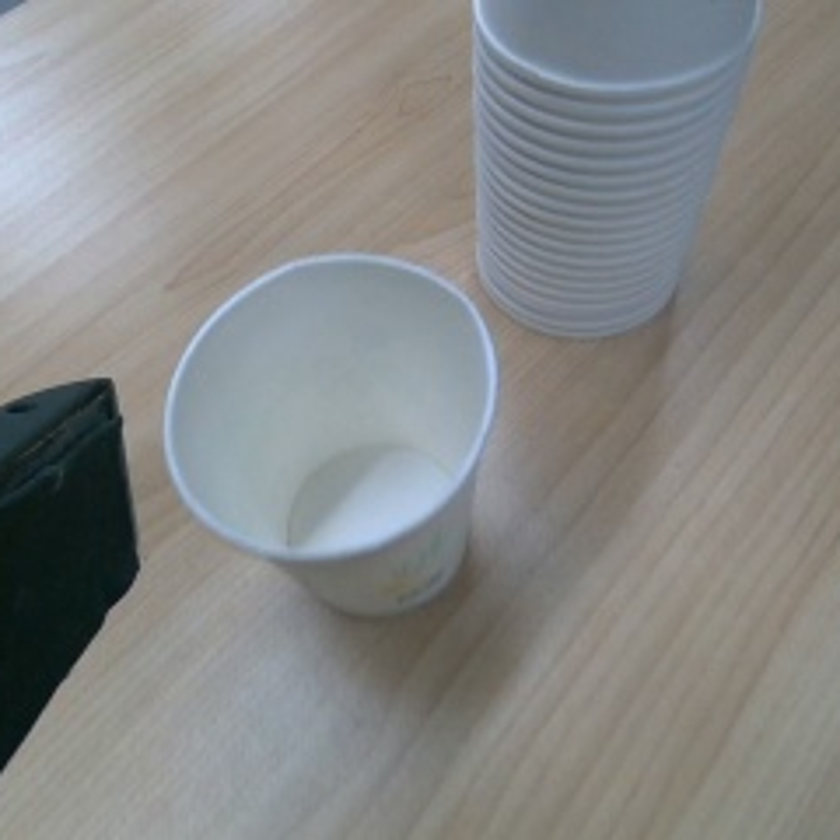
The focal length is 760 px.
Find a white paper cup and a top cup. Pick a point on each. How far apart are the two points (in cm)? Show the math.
White paper cup: at (334, 383), depth ≈ 21.7 cm
Top cup: at (621, 50), depth ≈ 16.9 cm
Offset in the image plane ≈ 10.1 cm
Depth offset = 21.7 − 16.9 = 4.8 cm
Distance = √(offset in the image plane² + depth offset²) = √(10.1² + 4.8²) = 11.2 cm
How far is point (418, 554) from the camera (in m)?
0.169
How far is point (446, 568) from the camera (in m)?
0.202
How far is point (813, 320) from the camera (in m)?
0.258
